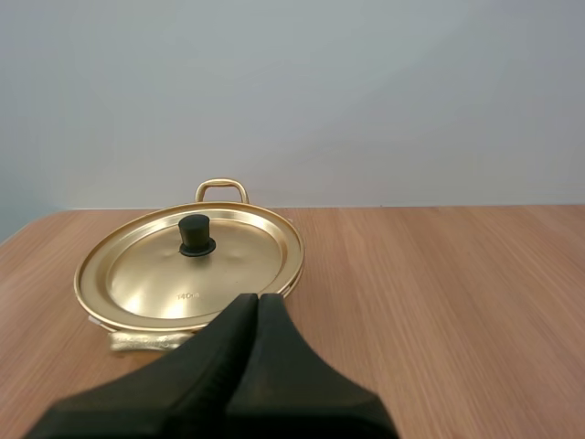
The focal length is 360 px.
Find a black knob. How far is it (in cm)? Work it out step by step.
Pixel: (195, 236)
Opposite edges: (196, 214), (197, 256)
Size in the image = √((197 − 196)² + (256 − 214)²) = 42 px
Real size ≈ 3.1 cm
Depth = focal length × real size / size in the image = 360 × 3.1 / 42 = 26.6 cm
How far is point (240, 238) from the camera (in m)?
0.293
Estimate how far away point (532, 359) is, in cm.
27.6
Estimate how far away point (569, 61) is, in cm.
41.5
